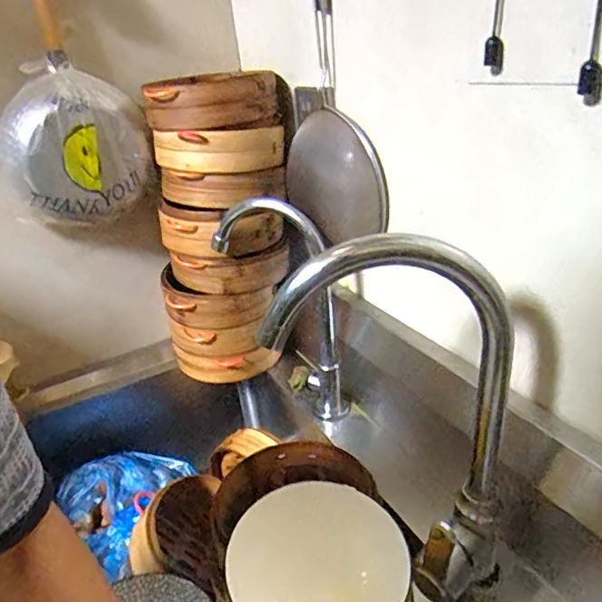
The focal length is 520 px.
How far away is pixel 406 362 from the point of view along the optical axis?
59.8 centimetres

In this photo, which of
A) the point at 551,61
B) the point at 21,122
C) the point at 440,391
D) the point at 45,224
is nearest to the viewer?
the point at 551,61

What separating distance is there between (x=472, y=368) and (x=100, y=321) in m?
0.623

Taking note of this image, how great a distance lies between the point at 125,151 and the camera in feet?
2.282

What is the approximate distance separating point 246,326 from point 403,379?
0.852 ft

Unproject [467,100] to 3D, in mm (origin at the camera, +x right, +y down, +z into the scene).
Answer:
(143, -172, 445)

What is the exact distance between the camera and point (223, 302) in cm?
73.8

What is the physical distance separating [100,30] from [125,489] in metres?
0.664

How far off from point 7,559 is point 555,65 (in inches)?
20.02

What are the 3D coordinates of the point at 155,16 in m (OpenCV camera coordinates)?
(-0.208, -0.407, 0.739)

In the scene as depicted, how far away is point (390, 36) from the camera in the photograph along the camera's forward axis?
19.88 inches

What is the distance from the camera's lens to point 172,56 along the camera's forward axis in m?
0.772

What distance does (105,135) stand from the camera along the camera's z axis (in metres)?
0.670

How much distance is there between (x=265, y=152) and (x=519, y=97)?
1.194 ft

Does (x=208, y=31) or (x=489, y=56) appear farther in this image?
(x=208, y=31)

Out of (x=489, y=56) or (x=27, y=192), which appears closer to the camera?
(x=489, y=56)

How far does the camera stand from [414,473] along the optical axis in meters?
0.637

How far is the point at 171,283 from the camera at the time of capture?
767mm

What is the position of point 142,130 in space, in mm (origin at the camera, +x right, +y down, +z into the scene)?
(-218, -234, 712)

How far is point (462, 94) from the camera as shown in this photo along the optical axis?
1.460ft

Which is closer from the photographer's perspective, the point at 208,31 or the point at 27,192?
the point at 27,192

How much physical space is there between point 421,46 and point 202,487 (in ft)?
2.117

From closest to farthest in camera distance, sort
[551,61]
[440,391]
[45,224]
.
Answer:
[551,61] → [440,391] → [45,224]
